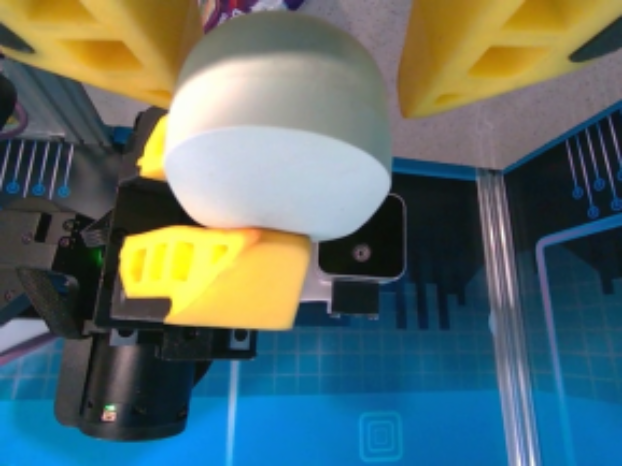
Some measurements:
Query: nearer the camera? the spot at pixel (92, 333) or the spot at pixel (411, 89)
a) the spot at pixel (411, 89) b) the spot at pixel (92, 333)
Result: a)
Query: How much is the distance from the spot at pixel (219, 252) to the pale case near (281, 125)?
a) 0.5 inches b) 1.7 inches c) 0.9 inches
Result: b)
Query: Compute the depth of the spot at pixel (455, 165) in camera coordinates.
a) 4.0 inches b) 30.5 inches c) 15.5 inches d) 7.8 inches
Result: b)
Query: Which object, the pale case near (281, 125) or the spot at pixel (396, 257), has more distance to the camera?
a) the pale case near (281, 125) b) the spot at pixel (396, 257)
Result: b)
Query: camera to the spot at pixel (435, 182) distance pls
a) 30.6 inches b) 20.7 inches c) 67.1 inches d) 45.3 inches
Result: a)
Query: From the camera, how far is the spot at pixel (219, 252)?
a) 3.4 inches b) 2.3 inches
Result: a)
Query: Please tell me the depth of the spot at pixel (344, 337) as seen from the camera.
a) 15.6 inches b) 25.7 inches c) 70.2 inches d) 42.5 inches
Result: b)
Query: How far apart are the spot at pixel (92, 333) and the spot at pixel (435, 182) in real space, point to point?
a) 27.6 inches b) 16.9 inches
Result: a)
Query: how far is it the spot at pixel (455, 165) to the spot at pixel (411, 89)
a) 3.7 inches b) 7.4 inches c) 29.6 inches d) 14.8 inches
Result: c)
